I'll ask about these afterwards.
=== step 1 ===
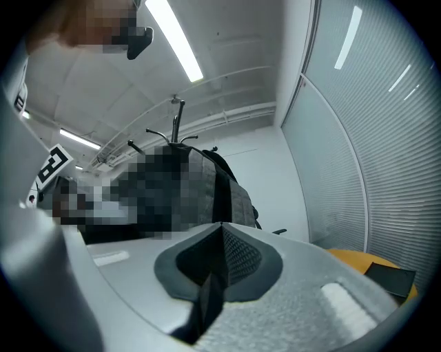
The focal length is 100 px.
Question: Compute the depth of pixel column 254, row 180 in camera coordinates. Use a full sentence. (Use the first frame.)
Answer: Pixel column 254, row 180 lies at roughly 1.83 m from the camera.

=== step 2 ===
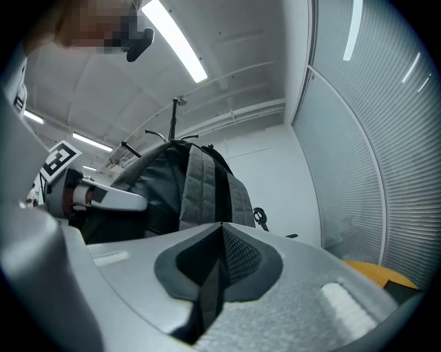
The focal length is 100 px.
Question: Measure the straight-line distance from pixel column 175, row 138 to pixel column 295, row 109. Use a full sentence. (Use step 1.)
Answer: The direct distance between pixel column 175, row 138 and pixel column 295, row 109 works out to 1.54 m.

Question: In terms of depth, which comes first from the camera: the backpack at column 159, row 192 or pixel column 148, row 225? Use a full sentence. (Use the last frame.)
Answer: Of pixel column 148, row 225 and the backpack at column 159, row 192, the one nearer the lens is pixel column 148, row 225.

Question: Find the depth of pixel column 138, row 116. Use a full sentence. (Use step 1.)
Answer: Pixel column 138, row 116 has a depth from the camera of 1.53 m.

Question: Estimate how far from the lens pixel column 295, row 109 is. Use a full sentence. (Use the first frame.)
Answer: In camera coordinates, pixel column 295, row 109 has a depth of 1.09 m.

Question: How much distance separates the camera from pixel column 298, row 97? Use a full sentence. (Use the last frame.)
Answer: From the lens, pixel column 298, row 97 is about 0.97 m away.

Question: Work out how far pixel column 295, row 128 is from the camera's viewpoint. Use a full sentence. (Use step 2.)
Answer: As far as I can tell, pixel column 295, row 128 is 1.42 m from the camera.

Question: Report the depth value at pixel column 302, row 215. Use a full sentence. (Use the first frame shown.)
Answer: Measured from the camera, pixel column 302, row 215 is 1.37 m away.

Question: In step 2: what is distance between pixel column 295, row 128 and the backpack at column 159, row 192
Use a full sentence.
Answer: The direct distance between pixel column 295, row 128 and the backpack at column 159, row 192 works out to 1.99 m.

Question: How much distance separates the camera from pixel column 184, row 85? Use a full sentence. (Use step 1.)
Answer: The camera sees pixel column 184, row 85 at a depth of 1.63 m.

